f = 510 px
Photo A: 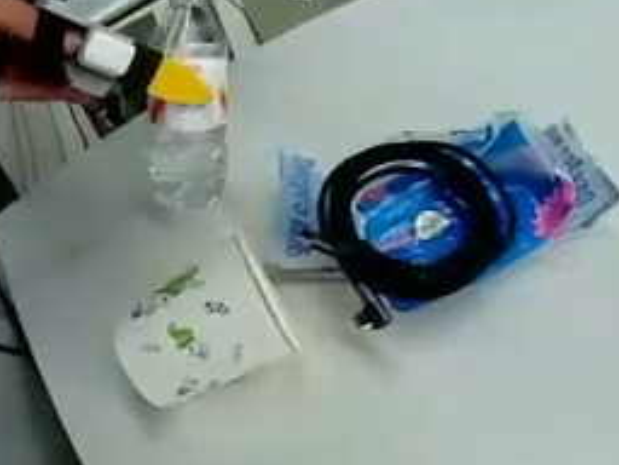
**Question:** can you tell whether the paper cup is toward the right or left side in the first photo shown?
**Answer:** left

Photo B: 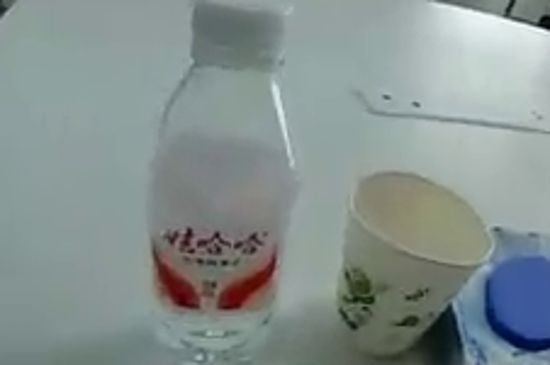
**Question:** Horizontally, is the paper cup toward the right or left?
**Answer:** right

